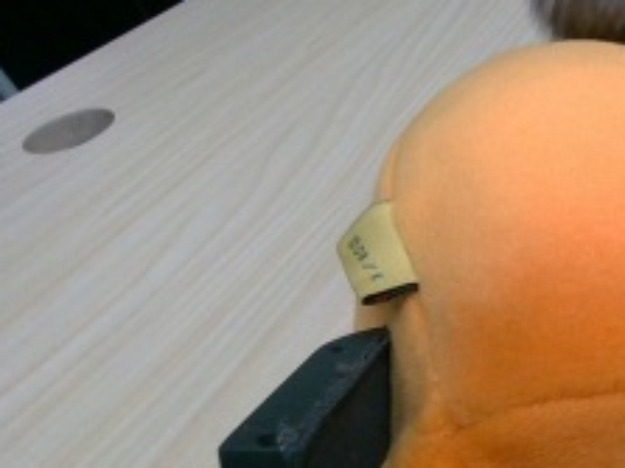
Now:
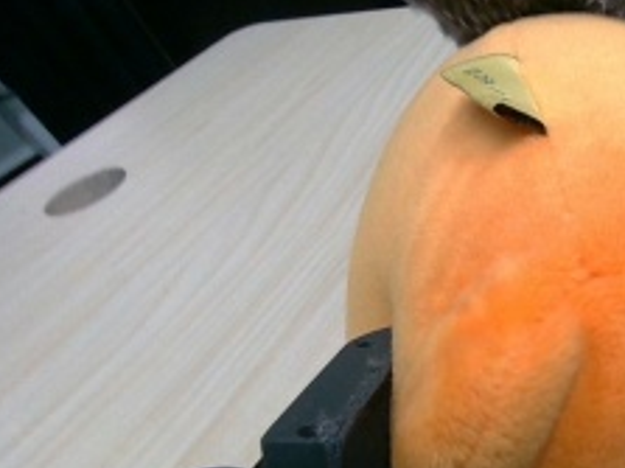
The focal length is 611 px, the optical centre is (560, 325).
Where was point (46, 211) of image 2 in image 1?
[25, 147]
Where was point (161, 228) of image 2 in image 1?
[157, 178]
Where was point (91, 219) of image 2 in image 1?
[77, 162]
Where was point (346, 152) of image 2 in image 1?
[355, 118]
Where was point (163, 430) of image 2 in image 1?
[174, 385]
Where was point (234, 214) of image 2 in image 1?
[237, 170]
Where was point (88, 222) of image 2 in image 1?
[74, 165]
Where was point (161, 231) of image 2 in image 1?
[157, 181]
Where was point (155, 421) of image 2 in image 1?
[164, 376]
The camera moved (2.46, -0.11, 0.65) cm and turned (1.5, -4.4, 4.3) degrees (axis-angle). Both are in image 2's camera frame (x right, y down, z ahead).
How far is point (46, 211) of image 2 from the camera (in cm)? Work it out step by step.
In image 1: (25, 147)
Lens distortion: too large to triangulate
Depth ~ 36.7 cm
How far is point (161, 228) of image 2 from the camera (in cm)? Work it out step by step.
In image 1: (157, 178)
Lens distortion: small
With the camera's turn undone = (157, 178) rotated by (-1.5, 4.4, -4.3) degrees = (214, 228)
Shift in x = 214 - 161 = 53 px
Pixels from centre = 214 - 560 = -346 px
Depth = (focal length * move right - pixels from centre * move ahead) / shift = (611 * 2.46 - (-346) * 0.65) / 53 = (1503.06 - (-224.9)) / 53 = 1727.96 / 53 = 32.6 cm
